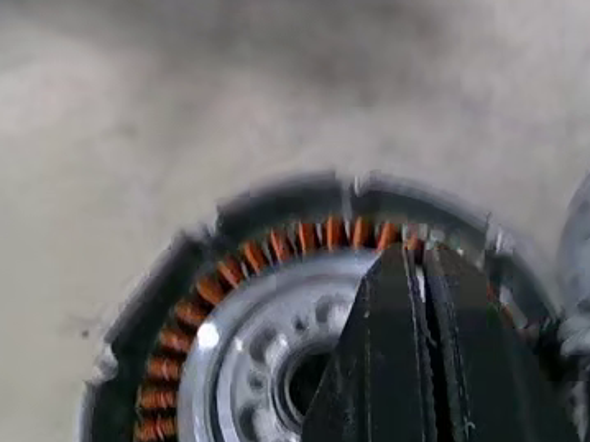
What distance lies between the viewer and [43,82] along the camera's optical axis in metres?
0.20

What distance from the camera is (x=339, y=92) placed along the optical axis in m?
0.18

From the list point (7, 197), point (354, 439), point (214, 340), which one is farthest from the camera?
point (7, 197)

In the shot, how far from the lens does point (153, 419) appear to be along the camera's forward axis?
0.12m

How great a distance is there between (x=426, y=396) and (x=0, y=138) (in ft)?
0.53

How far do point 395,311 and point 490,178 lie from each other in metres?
0.09

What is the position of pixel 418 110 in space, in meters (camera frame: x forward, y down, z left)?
(0.171, -0.030, -0.033)

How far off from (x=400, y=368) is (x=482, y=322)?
1.2 cm

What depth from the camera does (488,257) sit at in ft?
0.40

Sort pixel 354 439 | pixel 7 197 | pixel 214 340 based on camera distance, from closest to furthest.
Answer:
pixel 354 439
pixel 214 340
pixel 7 197

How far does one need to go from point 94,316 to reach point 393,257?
0.294 ft

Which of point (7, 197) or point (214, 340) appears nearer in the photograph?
point (214, 340)

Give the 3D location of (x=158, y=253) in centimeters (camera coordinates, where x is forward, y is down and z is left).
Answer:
(15.9, 0.8, 3.2)

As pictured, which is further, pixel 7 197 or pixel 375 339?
pixel 7 197

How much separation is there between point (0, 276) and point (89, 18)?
0.09m

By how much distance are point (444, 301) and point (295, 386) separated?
53 millimetres

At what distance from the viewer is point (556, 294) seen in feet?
0.41

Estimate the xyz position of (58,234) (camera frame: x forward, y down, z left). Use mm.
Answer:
(168, 3, 59)

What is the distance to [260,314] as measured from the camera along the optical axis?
0.13 metres

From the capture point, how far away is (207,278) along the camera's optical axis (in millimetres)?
133

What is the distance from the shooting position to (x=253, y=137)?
17.4cm

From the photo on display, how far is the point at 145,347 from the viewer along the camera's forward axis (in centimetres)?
12.9

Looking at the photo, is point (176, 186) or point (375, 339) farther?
point (176, 186)
